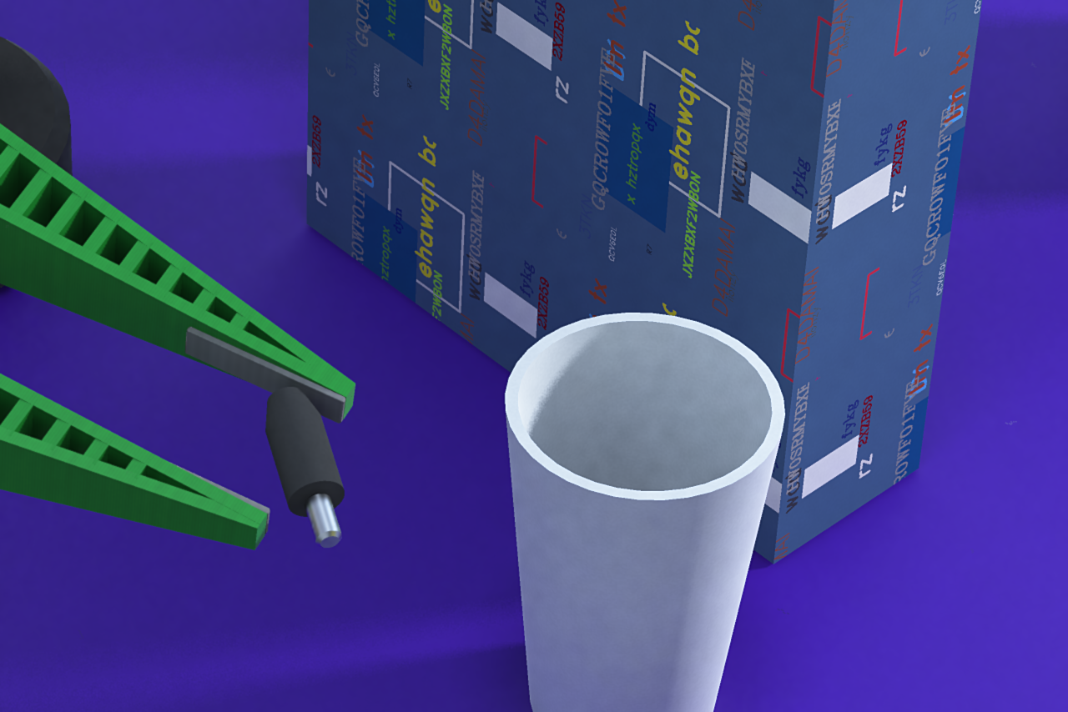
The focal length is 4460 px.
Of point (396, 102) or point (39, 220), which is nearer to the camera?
point (39, 220)

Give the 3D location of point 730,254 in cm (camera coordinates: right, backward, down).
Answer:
(4.8, -109.3, -2.5)

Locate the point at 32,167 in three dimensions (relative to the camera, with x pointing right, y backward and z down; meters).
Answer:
(-0.105, -0.935, -0.040)

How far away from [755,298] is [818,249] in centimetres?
2.8

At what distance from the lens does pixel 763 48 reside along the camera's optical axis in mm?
1047

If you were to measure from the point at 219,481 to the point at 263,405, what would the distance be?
1.24 inches

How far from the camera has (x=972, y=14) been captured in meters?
1.067

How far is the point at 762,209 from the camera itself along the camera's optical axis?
1.075m

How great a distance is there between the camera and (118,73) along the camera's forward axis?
4.202ft

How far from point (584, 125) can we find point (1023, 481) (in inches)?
6.14

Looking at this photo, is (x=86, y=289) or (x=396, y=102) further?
(x=396, y=102)

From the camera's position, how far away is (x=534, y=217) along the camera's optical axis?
1.149 m

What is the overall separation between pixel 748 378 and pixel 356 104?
0.596 feet

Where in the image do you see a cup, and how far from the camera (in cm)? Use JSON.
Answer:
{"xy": [629, 555], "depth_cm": 102.8}

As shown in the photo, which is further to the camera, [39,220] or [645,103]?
[645,103]

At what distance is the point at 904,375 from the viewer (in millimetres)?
1136

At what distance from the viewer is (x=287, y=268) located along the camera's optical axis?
121.9cm

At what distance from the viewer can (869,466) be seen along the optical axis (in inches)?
45.20
